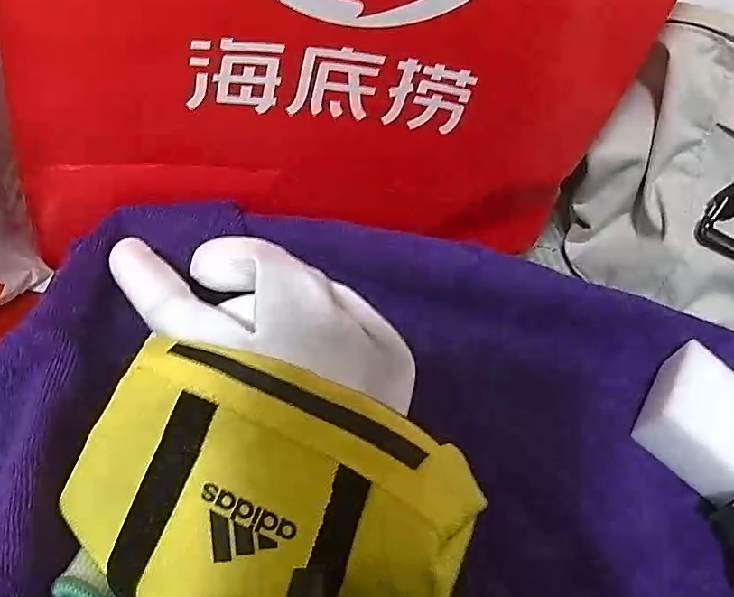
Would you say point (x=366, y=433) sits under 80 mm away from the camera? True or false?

False.

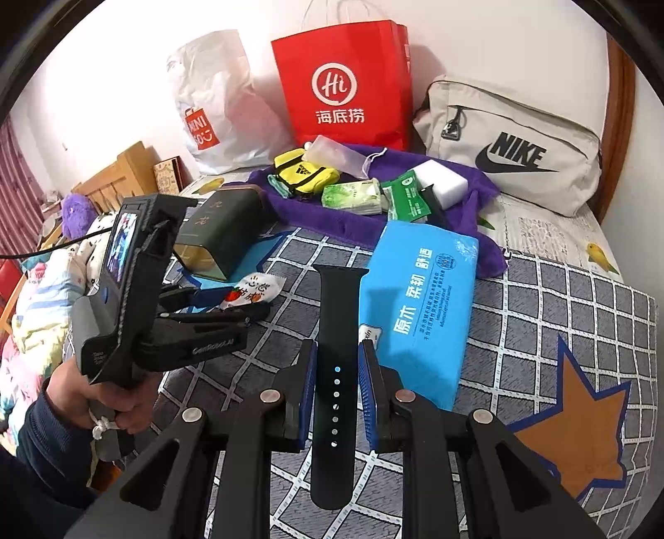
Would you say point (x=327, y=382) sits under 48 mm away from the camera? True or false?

False.

